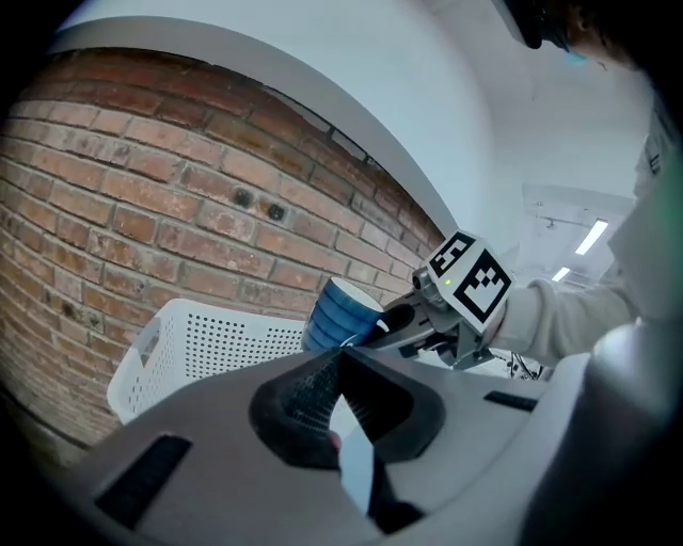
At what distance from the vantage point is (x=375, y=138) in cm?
27.9

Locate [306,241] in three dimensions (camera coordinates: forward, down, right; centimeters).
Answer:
(35.8, -6.2, -7.8)

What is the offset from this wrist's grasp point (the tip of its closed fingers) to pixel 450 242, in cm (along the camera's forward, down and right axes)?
(5.1, -8.3, 11.7)

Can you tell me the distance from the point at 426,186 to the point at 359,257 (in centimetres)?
27.0

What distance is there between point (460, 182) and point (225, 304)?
781 mm

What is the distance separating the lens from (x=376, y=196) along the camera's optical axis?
1.433 ft

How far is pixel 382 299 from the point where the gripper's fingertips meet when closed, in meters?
0.464

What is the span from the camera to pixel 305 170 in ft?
1.042

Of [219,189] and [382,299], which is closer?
[219,189]

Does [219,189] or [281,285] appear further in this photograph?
[281,285]

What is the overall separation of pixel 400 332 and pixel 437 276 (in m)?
0.071

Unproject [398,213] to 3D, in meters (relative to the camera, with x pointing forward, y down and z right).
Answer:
(0.502, -0.183, 0.191)

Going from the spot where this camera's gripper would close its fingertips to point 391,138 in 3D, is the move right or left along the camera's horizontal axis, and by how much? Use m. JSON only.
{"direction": "right", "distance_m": 0.093}

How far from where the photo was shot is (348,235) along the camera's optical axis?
1.363 ft

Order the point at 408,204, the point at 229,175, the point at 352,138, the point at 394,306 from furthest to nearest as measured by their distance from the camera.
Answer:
the point at 408,204
the point at 352,138
the point at 229,175
the point at 394,306

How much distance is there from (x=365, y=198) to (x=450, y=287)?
36.6 centimetres

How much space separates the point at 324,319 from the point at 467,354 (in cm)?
16.8

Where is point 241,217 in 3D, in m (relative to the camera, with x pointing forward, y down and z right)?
(0.274, -0.100, -0.191)

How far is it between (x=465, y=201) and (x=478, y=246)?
1.934ft

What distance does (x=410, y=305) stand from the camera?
0.637 ft

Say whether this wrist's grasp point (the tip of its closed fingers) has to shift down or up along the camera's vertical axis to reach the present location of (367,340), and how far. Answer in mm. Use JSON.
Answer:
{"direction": "down", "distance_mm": 31}

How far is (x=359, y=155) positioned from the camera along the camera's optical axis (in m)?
0.376

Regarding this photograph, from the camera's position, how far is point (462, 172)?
456 mm

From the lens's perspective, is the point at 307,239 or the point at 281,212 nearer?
the point at 281,212

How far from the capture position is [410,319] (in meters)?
0.173

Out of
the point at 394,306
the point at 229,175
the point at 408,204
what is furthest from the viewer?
the point at 408,204

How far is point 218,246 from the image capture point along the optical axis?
0.261 metres
